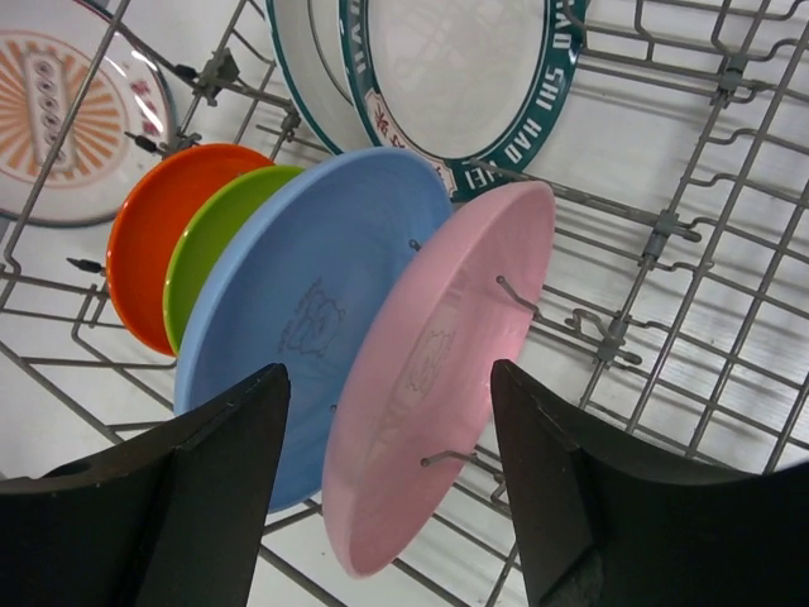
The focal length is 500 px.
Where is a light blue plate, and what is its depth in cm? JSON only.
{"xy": [304, 304], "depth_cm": 24.2}
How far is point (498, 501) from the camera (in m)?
0.351
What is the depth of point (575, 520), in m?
0.076
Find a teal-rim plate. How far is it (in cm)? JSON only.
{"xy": [468, 76], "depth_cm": 30.6}
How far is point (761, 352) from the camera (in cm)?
31.1
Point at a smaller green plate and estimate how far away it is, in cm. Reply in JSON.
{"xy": [209, 247], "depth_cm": 27.3}
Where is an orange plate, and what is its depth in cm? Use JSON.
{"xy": [145, 228], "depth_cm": 29.3}
